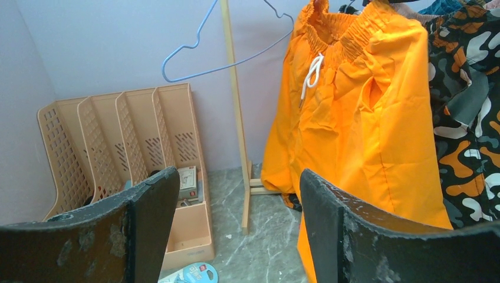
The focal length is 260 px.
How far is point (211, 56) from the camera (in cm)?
65.3
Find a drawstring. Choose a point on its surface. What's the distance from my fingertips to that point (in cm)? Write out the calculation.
Where the fingertips would meet: pixel (238, 173), depth ≈ 14.9 cm
Drawstring: pixel (315, 67), depth ≈ 46.3 cm
Ahead = object depth − fingertip depth = 46.3 − 14.9 = 31.4 cm
Right of the fingertips ≈ 12.6 cm
Down from the fingertips ≈ -15.5 cm
Total distance = √(ahead² + right² + down²) = √(31.4² + 12.6² + (-15.5)²) = 37.2 cm
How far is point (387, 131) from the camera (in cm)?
31.9
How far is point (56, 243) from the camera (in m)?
0.054
